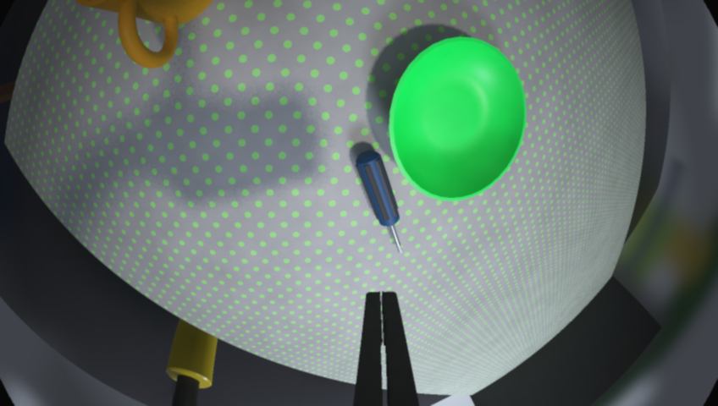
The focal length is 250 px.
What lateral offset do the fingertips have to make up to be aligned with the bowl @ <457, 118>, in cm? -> 7.4 cm to the right
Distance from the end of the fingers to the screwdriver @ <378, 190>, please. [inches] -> 3.6 in
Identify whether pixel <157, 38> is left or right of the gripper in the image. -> Left
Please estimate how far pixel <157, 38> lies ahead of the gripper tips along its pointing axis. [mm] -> 106 mm
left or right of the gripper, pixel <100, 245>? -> Left
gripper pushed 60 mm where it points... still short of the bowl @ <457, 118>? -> Yes
